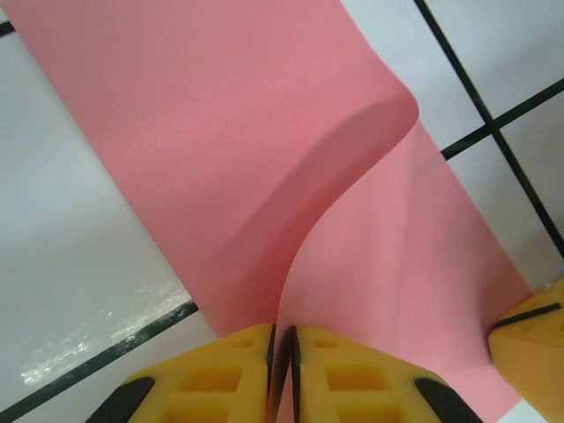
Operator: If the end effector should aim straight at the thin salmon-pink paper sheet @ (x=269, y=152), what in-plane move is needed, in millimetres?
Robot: Left by 5 millimeters and up by 40 millimeters.
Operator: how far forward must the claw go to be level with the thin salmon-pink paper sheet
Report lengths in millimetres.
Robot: 40 millimeters.
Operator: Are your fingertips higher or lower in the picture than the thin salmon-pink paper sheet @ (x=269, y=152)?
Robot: Lower.
